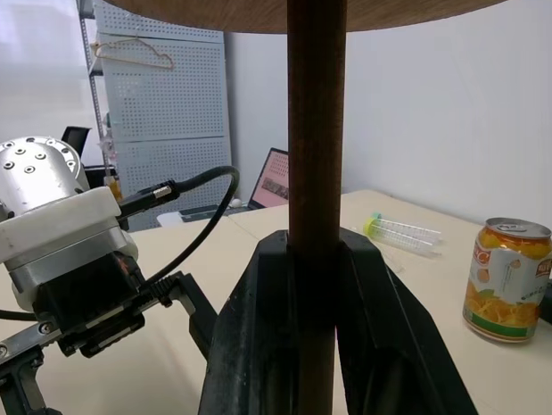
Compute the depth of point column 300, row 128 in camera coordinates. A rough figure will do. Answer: Approx. 74 mm
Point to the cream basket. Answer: Not in view
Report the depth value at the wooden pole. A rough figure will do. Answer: Approx. 75 mm
